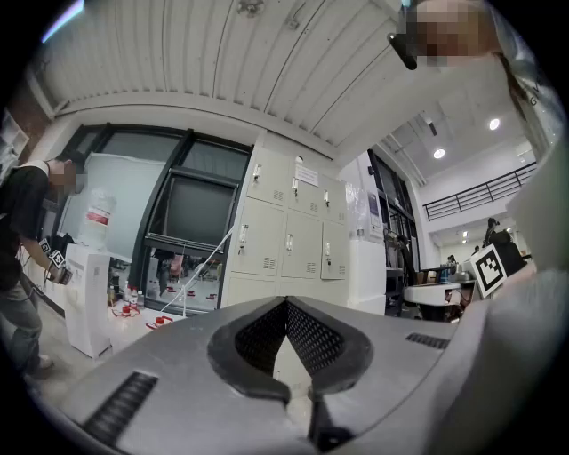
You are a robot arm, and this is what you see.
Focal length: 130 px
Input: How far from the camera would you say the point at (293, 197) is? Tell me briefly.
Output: The point at (293, 197) is at a depth of 0.951m.
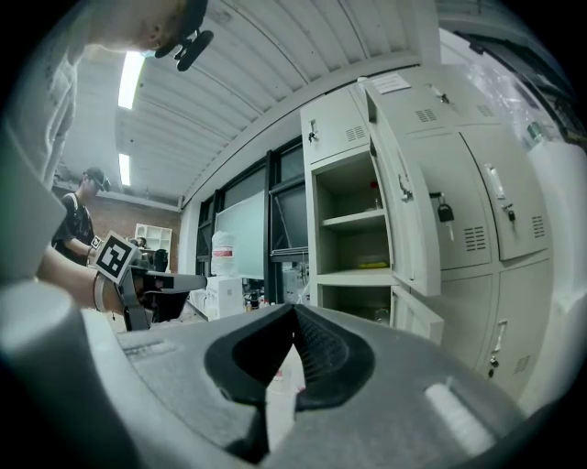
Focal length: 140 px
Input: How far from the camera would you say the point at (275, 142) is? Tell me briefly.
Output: The point at (275, 142) is at a depth of 1.742m.
